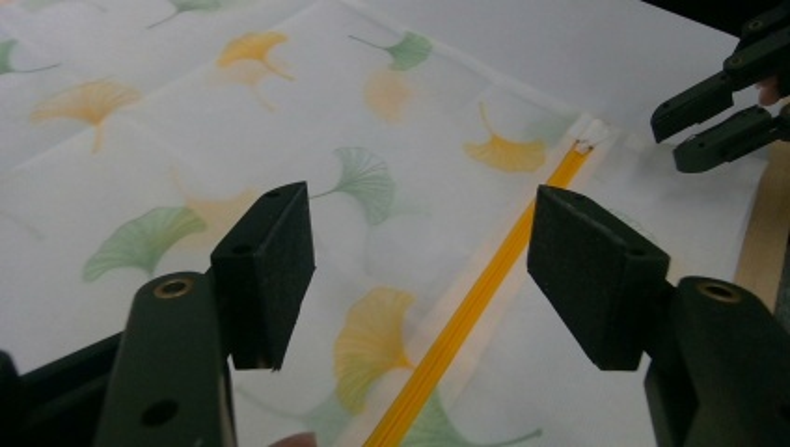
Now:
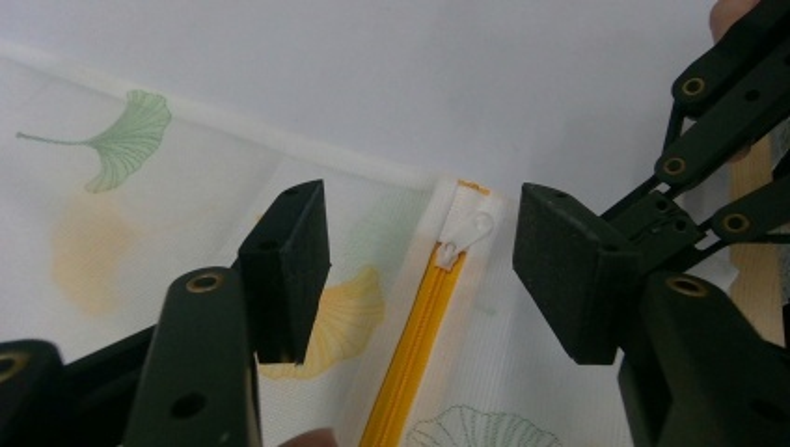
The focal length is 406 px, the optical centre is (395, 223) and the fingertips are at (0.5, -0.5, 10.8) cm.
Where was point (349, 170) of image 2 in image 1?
[528, 98]
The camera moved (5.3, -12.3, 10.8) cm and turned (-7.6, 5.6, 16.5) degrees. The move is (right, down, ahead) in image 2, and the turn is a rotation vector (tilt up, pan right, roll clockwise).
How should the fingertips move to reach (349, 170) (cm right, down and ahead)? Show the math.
Match in image 1: (528, 98)
Lens distortion: small
Without the rotation = (528, 98) rotated by (7.6, -5.6, -16.5) degrees = (442, 12)
Shift in y = 12 - 170 = -158 px
Pixels from centre = 12 - 223 = -211 px
Depth = (focal length · move down - pixels from centre · move ahead) / shift = (406 · (-12.3) - (-211) · 10.8) / (-158) = (-4993.8 - (-2278.8)) / (-158) = -2715 / (-158) = 17.2 cm
Right of the camera = (x - centre x) · depth / focal length = (349 - 395) · 17.2 / 406 = -1.9 cm
Down from the camera = (y - centre y) · depth / focal length = (170 - 223) · 17.2 / 406 = -2.2 cm
From the fingertips = (right, down, depth) - fingertips = (-1.9, -2.2, 17.2) - (0.5, -0.5, 10.8) = (-2.4, -1.7, 6.4) cm
Between the fingers? no
